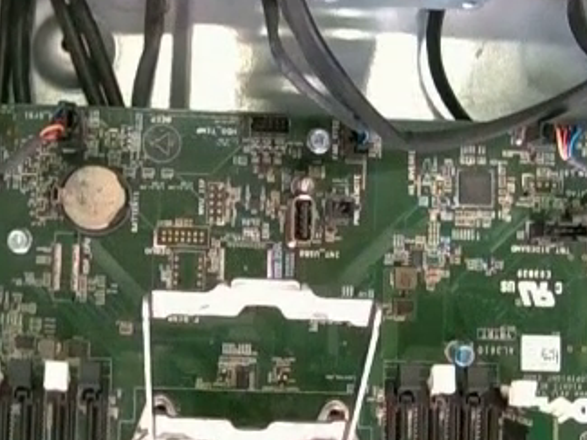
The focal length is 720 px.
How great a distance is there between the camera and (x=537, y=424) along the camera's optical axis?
0.681 ft

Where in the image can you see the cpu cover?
(266, 293)

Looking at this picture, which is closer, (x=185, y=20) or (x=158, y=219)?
(x=158, y=219)

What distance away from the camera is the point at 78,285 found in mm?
222

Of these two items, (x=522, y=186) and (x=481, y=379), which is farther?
(x=522, y=186)

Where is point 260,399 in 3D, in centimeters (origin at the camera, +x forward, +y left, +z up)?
(22.5, 1.0, -5.7)

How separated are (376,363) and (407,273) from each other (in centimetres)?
3.0

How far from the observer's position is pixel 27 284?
0.723ft

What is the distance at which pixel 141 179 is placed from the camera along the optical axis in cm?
22.8

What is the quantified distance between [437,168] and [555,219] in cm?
4.2

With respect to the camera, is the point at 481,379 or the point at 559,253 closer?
the point at 481,379

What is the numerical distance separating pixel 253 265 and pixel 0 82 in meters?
0.10

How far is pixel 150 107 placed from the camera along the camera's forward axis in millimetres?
231

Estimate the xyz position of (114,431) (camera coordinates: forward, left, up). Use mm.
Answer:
(219, 56, -66)

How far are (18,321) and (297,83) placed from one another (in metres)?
0.12

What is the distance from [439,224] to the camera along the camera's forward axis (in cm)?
23.7

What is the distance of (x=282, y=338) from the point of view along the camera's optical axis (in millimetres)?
228

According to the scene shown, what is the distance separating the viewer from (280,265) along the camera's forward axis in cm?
23.0
